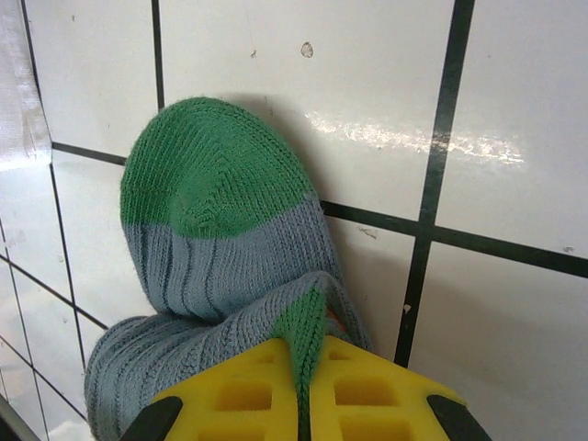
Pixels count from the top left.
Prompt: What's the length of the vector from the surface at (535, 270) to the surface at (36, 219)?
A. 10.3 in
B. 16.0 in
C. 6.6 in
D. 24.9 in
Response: A.

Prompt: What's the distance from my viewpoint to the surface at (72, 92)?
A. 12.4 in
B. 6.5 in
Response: B.

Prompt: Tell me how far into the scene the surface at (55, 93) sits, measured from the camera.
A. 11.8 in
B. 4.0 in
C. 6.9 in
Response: C.

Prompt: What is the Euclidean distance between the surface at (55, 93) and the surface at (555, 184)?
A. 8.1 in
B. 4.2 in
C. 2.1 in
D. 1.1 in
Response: A.

